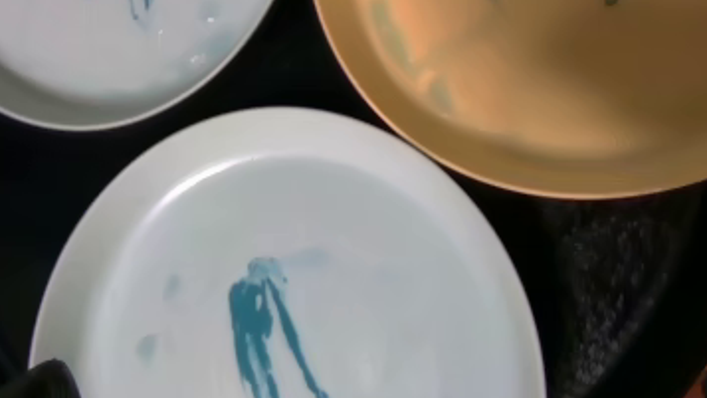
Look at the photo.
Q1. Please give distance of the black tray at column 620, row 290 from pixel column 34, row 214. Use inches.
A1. About 9.3in.

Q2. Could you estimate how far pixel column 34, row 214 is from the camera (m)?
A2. About 0.281m.

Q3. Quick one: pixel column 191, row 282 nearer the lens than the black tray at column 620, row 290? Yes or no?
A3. No.

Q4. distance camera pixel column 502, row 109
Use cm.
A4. About 21.4cm.

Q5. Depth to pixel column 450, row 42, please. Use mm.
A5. About 220mm.

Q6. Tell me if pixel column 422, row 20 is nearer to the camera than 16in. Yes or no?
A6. Yes.

